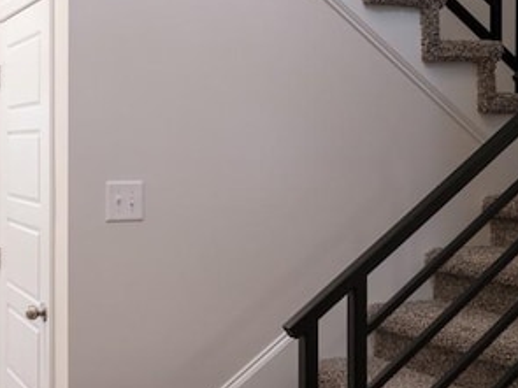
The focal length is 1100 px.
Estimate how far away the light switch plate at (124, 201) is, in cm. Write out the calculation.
Edges: (124, 180), (124, 221)
Real span ≈ 12.7 cm
Apparent span = 221 − 180 = 41 px
Depth = focal length × real span / apparent span = 1100 × 12.7 / 41 = 340.7 cm
